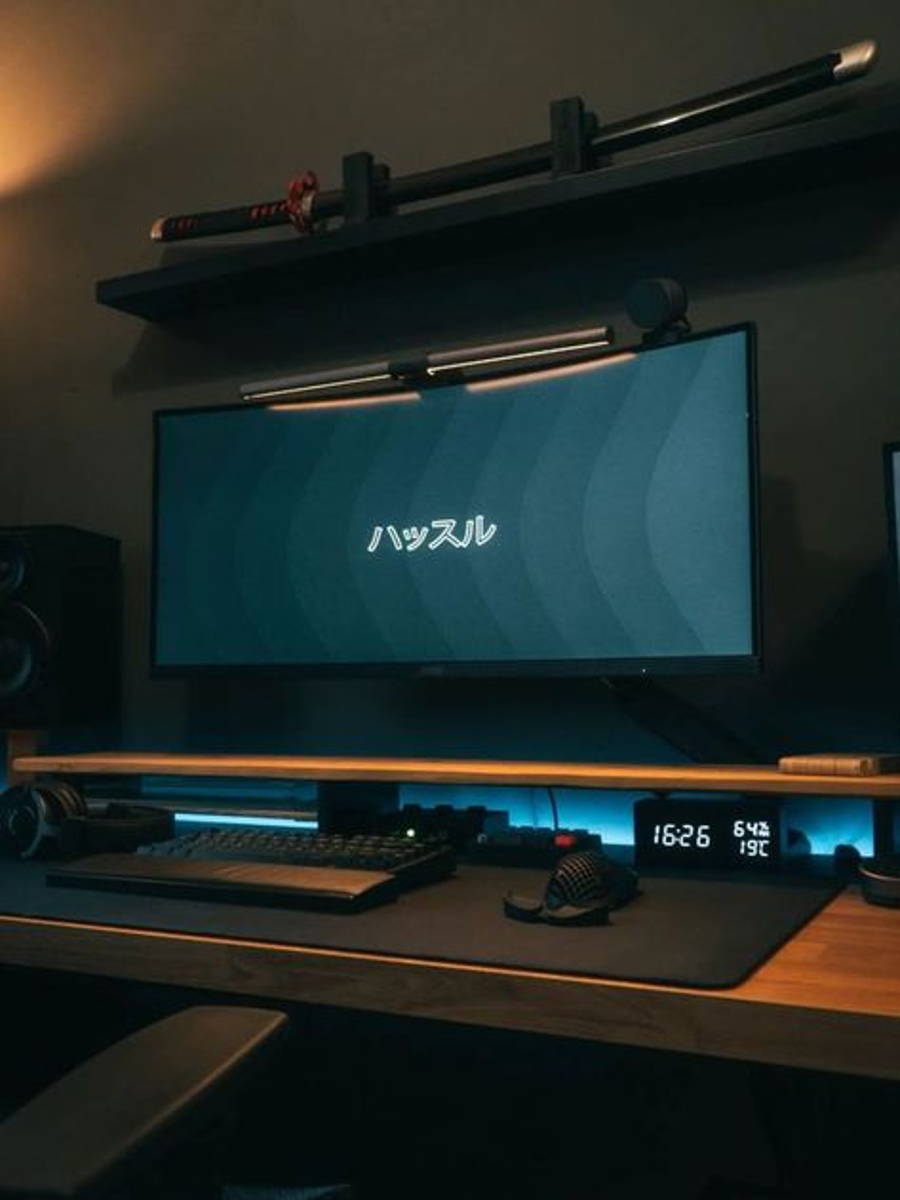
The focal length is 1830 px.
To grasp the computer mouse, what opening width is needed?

roughly 0.2 ft

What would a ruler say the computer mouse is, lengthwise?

roughly 0.4 ft

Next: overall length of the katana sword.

roughly 3.2 ft

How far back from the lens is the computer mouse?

roughly 5.9 ft

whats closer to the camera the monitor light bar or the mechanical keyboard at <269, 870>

the mechanical keyboard

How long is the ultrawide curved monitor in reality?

roughly 2.5 ft

